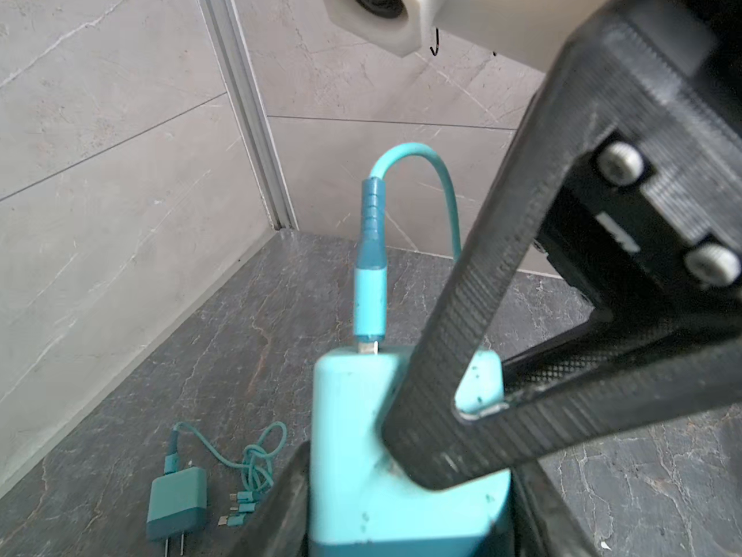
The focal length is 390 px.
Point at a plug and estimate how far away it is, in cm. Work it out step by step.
Pixel: (174, 517)
Opposite edges: (149, 503), (206, 510)
Size in the image = √((206 - 149)² + (510 - 503)²) = 57 px
True size ≈ 4.9 cm
Distance from the camera = focal length · true size / size in the image = 390 · 4.9 / 57 = 33.5 cm
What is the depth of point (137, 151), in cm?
49.7
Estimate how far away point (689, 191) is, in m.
0.060
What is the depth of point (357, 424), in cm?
7.8
